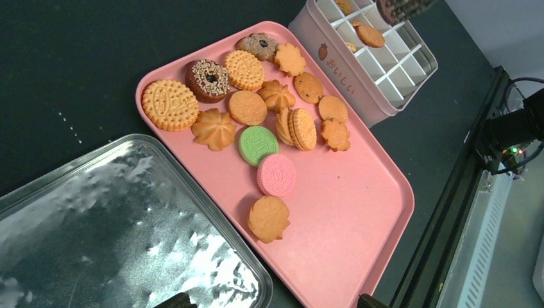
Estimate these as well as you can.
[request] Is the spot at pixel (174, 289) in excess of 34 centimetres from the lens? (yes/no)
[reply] no
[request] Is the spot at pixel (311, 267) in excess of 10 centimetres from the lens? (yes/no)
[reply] yes
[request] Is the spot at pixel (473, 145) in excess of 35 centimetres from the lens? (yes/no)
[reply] yes
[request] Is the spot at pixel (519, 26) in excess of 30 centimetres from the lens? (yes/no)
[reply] yes
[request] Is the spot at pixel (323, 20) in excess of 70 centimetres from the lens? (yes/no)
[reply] no
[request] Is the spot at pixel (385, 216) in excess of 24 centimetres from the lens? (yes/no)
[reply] yes
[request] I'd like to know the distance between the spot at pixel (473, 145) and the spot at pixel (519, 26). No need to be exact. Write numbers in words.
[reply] forty-one centimetres
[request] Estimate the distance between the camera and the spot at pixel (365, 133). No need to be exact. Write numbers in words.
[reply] thirty-seven centimetres
